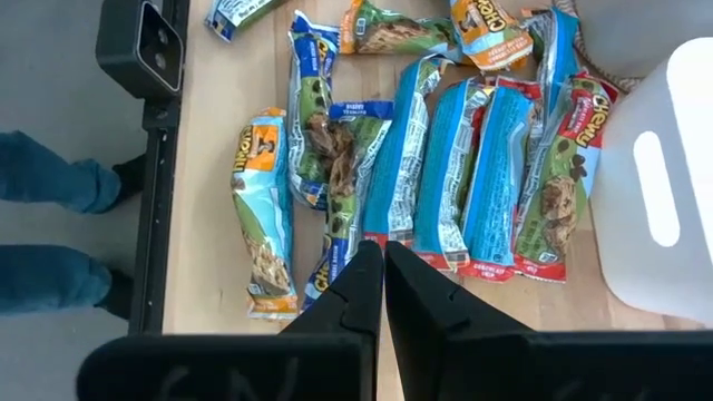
Checking: how far is pixel x=546, y=319 from my camera right now, in m? A rough figure will do.
0.22
Checking: how far is pixel x=425, y=162 from my camera right now, in m? A rough figure will do.
0.23
Checking: how far is pixel x=228, y=253 from my camera right now, in m? A rough figure will do.
0.23
Checking: how far is pixel x=604, y=328 from my camera right now, in m? A rough figure will do.
0.22
Checking: how far is pixel x=449, y=306 from my camera right now, in m? A rough figure will do.
0.07
Checking: how far is pixel x=196, y=314 from my camera right now, in m? A rough figure will do.
0.22
how far away is pixel x=277, y=238 from the camera in this shot
In m, please. A rough figure will do.
0.21
